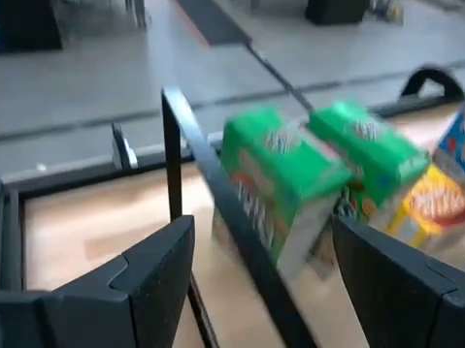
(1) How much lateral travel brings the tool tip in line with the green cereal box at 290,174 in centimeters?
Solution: Right 1.7 cm.
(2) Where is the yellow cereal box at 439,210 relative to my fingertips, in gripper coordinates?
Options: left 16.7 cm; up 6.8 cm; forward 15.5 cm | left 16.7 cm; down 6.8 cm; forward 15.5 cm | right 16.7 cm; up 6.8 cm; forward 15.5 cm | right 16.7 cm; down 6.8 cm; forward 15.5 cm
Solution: right 16.7 cm; down 6.8 cm; forward 15.5 cm
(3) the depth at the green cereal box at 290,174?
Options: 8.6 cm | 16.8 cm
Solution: 16.8 cm
